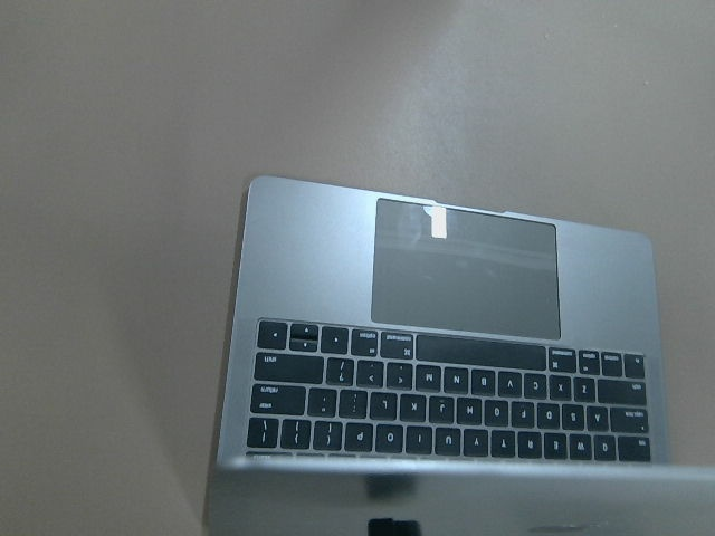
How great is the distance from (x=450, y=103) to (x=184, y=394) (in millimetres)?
278

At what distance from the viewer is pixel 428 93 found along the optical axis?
15.38 inches

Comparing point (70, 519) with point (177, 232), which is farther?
point (177, 232)

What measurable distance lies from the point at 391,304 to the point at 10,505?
0.777ft

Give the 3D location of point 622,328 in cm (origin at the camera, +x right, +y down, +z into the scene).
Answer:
(19.2, 4.2, 37.6)

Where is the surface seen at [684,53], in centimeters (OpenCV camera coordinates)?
(29.6, -19.8, 46.9)

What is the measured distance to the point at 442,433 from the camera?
324 millimetres

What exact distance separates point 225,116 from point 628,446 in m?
0.353

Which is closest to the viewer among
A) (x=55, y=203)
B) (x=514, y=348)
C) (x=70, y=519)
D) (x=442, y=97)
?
(x=70, y=519)

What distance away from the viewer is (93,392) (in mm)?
291

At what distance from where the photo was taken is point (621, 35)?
17.88 inches

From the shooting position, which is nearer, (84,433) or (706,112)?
(84,433)

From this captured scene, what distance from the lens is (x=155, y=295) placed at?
311mm

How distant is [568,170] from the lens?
1.334 feet

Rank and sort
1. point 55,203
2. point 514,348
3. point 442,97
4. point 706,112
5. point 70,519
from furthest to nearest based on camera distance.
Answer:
point 706,112 > point 442,97 > point 514,348 > point 55,203 > point 70,519

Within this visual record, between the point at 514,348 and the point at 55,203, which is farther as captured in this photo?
the point at 514,348

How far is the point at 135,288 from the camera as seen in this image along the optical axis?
0.309m

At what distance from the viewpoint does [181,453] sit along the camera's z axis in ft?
0.968

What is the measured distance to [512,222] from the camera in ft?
1.225

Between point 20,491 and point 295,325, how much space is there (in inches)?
6.65

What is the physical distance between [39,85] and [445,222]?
27.4 centimetres

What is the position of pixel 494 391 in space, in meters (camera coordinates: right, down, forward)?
(0.089, 0.079, 0.339)

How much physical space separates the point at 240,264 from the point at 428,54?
0.220 meters
